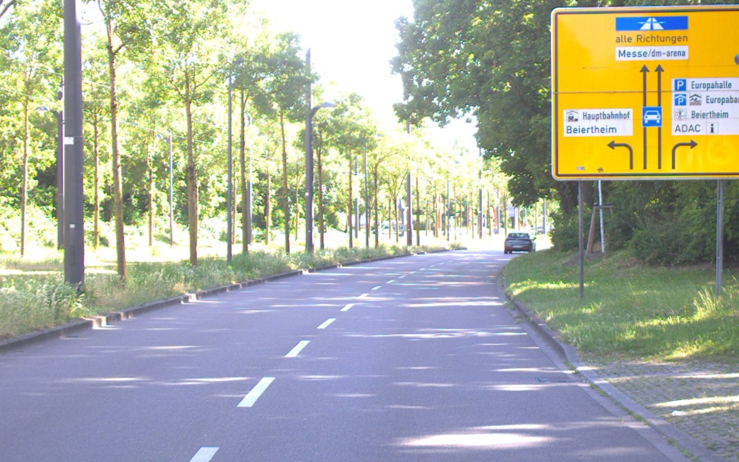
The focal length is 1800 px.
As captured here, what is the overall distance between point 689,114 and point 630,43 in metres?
1.59

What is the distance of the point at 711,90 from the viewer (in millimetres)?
31055

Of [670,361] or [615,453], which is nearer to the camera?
[615,453]

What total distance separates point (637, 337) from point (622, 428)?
801 cm

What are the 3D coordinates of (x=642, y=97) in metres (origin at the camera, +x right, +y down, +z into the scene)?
(4.75, -2.31, 31.25)

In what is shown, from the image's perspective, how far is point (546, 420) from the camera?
49.4 feet

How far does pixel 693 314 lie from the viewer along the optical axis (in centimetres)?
2497

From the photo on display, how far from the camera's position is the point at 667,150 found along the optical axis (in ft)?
102

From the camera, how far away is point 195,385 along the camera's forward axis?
56.9ft

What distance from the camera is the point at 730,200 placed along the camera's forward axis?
40170 millimetres

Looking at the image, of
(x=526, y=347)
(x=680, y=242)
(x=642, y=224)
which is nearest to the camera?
(x=526, y=347)

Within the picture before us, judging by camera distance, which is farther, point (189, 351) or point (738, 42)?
point (738, 42)

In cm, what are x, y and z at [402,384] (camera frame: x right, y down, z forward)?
(33, 152, 1795)

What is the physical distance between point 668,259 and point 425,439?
95.5 ft

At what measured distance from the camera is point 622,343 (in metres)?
22.0

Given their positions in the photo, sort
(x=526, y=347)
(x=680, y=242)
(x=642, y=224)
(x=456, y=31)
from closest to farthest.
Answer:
(x=526, y=347) < (x=680, y=242) < (x=642, y=224) < (x=456, y=31)

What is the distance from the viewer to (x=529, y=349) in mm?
23030

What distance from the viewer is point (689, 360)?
20490 mm

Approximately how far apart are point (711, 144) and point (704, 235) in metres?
10.4

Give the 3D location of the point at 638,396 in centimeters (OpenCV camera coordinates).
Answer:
(251, 154, 1679)

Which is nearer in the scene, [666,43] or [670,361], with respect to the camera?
[670,361]

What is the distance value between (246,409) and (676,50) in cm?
1774

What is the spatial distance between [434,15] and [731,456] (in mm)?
54814
